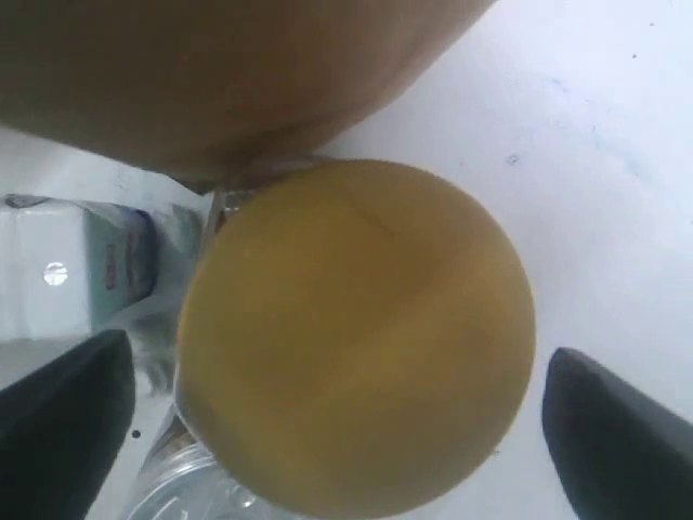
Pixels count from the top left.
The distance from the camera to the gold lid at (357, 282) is 13 centimeters.
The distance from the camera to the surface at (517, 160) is 30 centimeters.
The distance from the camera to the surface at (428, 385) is 13 centimeters.
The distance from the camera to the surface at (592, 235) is 31 centimeters.
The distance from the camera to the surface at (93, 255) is 18 centimeters.
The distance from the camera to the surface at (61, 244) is 18 centimeters.
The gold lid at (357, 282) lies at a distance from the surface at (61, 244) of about 11 centimeters.
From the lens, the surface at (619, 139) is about 31 centimeters away.
